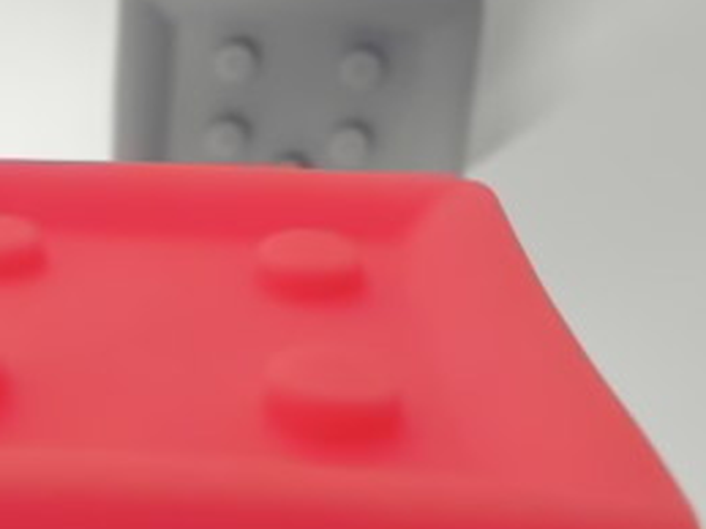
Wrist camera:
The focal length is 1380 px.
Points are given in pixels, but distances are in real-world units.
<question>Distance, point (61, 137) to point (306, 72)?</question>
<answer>2.7 in.</answer>
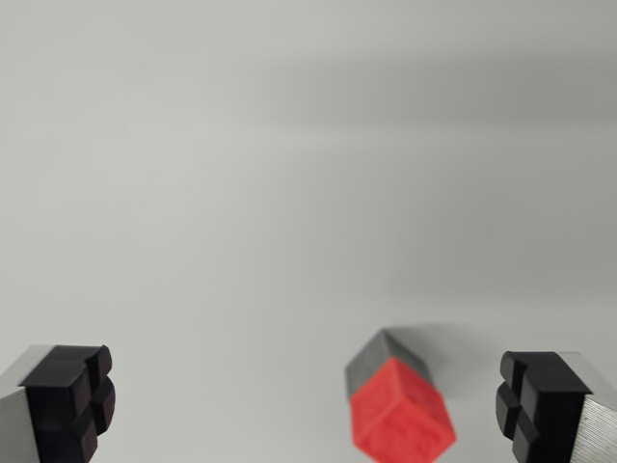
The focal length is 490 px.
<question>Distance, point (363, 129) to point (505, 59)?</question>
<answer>4.7 in.</answer>
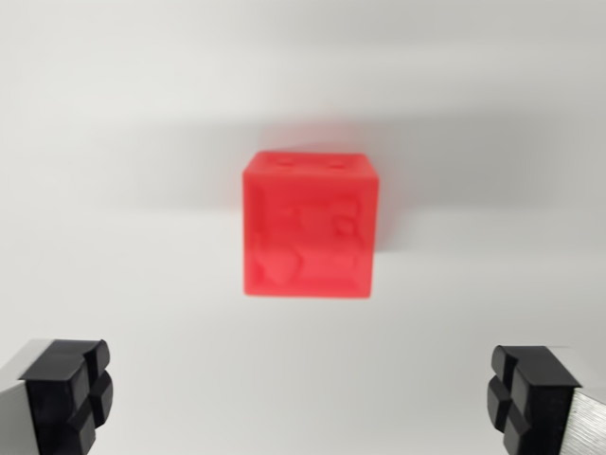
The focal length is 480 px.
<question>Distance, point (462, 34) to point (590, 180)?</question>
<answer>3.8 in.</answer>
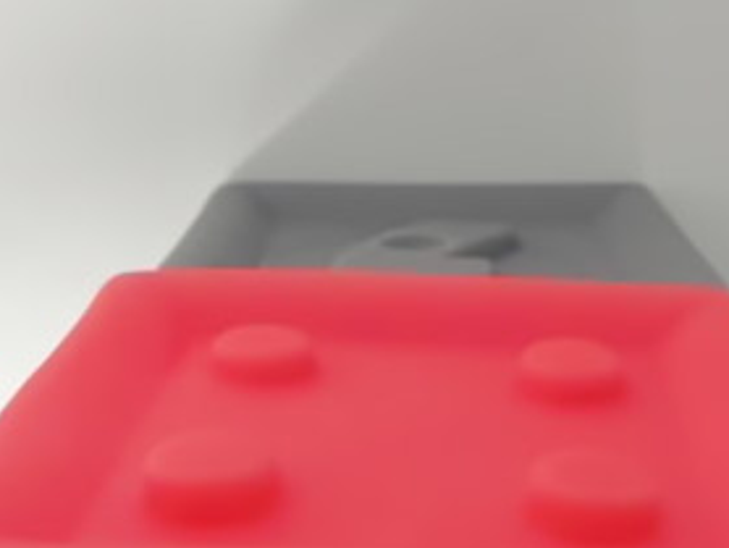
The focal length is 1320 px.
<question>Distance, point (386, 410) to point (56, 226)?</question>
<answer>3.7 in.</answer>
